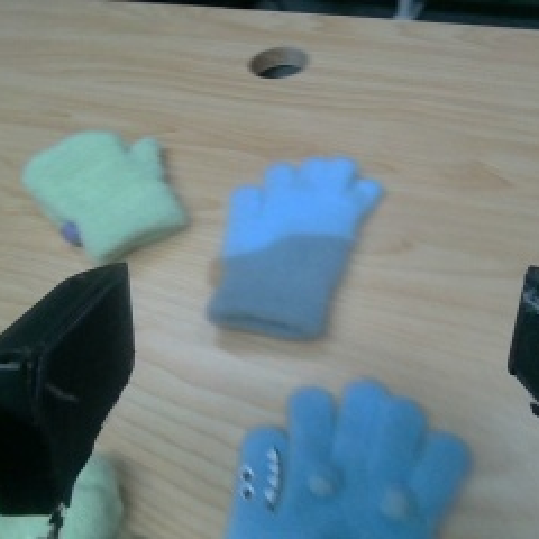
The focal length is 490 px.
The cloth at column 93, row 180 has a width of 0.075 m.
